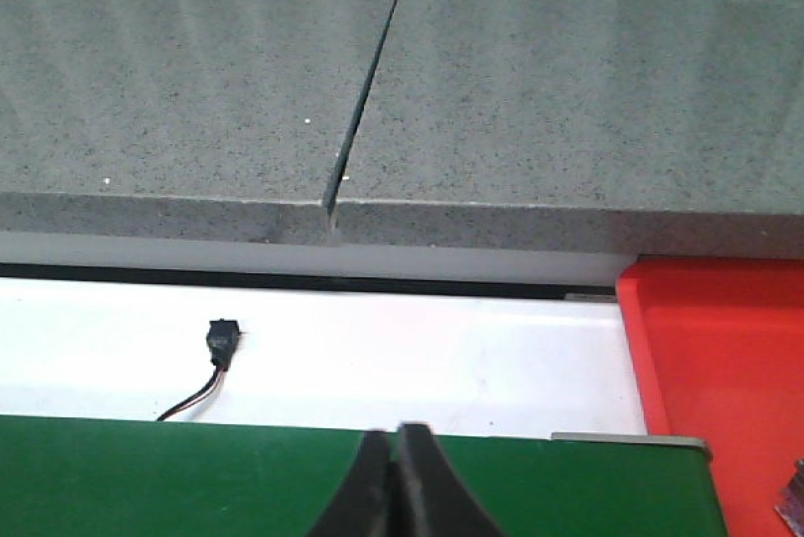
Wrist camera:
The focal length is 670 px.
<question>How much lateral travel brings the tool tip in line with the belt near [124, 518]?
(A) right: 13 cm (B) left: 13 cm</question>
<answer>B</answer>
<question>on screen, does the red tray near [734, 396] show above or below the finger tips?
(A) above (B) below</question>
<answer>A</answer>
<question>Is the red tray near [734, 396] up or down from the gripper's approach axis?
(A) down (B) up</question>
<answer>A</answer>
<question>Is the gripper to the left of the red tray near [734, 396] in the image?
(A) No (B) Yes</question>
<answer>B</answer>
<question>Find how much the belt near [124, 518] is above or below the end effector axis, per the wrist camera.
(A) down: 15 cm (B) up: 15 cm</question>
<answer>A</answer>
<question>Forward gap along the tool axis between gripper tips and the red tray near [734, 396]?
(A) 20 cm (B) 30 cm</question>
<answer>B</answer>
